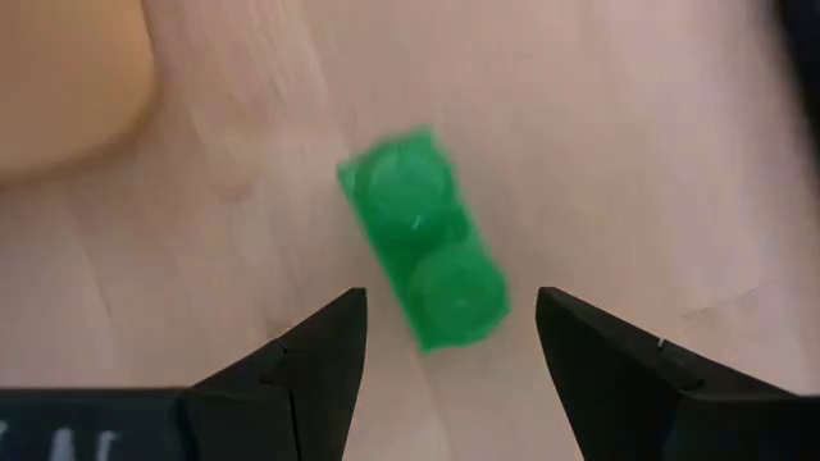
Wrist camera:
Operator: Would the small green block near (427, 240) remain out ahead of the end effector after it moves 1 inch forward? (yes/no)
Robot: no
